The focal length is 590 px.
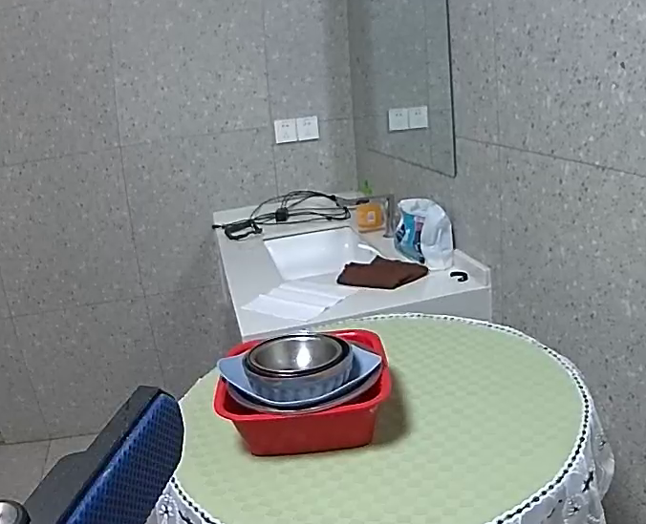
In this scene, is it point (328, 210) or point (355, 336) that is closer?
point (355, 336)

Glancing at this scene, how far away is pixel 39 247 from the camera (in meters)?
2.20

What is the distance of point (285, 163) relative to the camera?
7.677ft

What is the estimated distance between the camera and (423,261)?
5.151ft

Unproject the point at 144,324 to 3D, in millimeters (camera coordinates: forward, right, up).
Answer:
(2382, -751, -263)

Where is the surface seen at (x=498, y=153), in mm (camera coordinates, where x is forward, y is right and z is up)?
(1243, 385, 241)

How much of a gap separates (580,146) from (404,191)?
0.97 m

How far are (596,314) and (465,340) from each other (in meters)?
0.26

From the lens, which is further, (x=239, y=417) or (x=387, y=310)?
(x=387, y=310)

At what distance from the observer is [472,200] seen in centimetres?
141.5

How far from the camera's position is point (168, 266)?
7.686ft

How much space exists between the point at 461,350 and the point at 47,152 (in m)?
1.86

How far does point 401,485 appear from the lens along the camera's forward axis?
0.64m

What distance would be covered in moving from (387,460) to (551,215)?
63.0 cm

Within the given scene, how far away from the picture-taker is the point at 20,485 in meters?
2.09

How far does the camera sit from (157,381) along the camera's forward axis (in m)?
2.46

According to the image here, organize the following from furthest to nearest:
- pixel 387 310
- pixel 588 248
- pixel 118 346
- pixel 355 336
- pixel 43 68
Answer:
pixel 118 346 → pixel 43 68 → pixel 387 310 → pixel 588 248 → pixel 355 336

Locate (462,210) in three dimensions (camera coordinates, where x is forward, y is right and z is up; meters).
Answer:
(1.482, 0.359, 0.132)

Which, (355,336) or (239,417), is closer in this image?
(239,417)

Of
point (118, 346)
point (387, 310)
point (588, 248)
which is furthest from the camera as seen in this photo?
point (118, 346)

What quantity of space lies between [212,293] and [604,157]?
1816 millimetres

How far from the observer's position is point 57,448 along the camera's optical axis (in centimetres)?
234.0

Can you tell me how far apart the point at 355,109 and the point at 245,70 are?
0.47 metres
